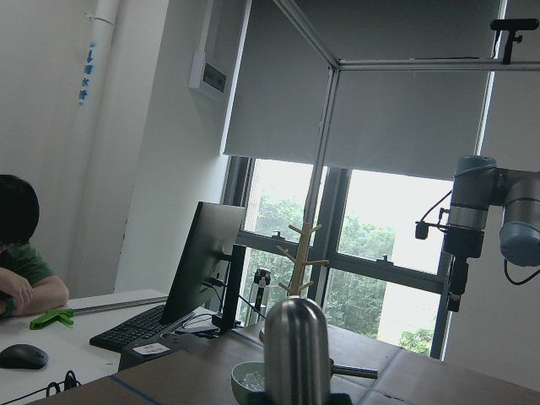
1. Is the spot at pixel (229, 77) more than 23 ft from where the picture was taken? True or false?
false
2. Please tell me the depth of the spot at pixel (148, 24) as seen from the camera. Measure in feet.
7.8
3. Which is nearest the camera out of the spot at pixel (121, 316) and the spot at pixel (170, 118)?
spot at pixel (121, 316)
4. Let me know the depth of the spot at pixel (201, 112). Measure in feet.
9.1
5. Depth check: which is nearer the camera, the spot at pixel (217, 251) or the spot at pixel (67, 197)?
spot at pixel (217, 251)
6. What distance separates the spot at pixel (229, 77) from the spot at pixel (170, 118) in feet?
2.4
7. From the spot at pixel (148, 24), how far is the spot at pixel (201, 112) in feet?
2.1
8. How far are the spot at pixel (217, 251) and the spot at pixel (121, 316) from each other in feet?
1.5
